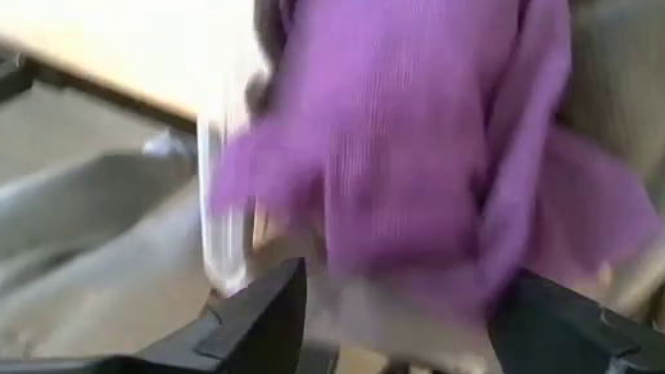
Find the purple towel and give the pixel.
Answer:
(428, 122)

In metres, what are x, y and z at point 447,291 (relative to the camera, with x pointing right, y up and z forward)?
(0.028, -0.025, 0.097)

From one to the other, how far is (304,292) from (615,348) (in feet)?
0.207

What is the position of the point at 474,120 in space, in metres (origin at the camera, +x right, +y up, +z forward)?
(0.033, 0.016, 0.096)

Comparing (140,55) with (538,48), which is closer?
(538,48)

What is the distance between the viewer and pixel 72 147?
0.381 m

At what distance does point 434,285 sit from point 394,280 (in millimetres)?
10

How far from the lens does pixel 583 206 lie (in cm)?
11.4

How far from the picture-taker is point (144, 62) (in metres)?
0.336

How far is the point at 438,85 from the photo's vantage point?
9.4cm

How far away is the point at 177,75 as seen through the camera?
337 millimetres

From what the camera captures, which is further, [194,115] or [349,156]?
[194,115]

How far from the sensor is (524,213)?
9.1 cm

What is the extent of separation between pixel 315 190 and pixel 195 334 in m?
0.043

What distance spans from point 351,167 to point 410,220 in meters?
0.018

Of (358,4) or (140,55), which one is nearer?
(358,4)

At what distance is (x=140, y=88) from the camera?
0.351 metres

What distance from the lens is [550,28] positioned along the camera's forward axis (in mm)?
100
